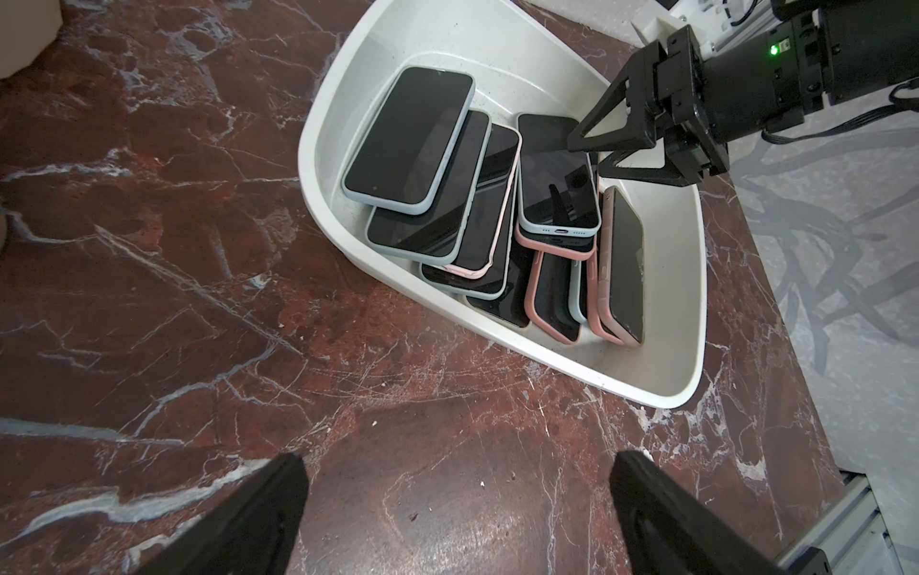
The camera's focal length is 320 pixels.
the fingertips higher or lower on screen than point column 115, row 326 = lower
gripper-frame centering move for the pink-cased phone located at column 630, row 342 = right 16.7 centimetres, then down 9.8 centimetres
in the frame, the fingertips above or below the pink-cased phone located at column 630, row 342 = below
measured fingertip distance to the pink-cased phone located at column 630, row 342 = 27.3 centimetres
